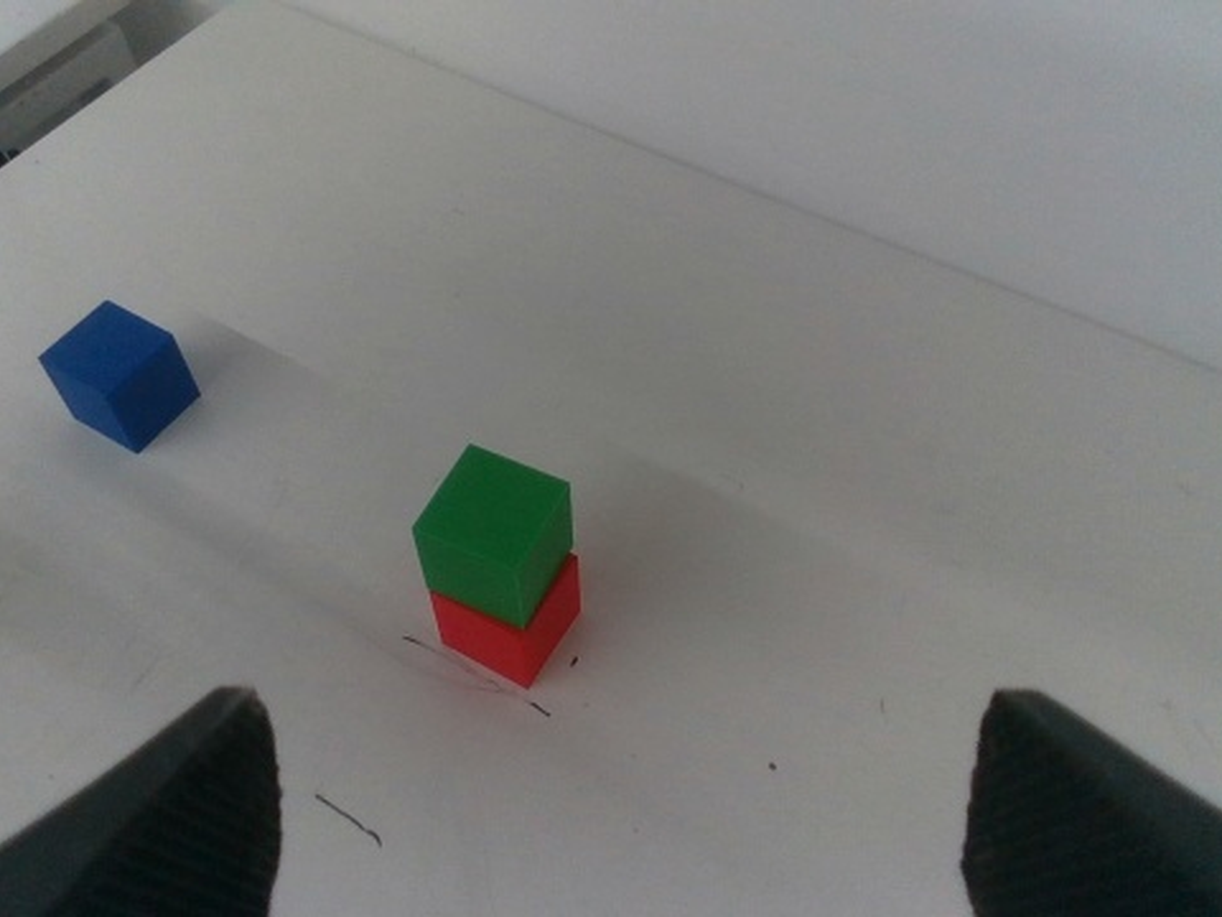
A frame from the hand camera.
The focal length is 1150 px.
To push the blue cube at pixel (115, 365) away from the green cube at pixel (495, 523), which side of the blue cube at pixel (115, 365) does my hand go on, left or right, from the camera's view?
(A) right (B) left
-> A
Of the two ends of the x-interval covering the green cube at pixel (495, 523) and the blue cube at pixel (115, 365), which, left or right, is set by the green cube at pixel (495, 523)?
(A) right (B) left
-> A
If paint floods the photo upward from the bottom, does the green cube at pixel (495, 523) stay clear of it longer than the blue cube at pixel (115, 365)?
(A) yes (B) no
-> B
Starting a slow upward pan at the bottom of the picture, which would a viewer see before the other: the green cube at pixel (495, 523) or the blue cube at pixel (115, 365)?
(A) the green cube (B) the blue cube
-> A
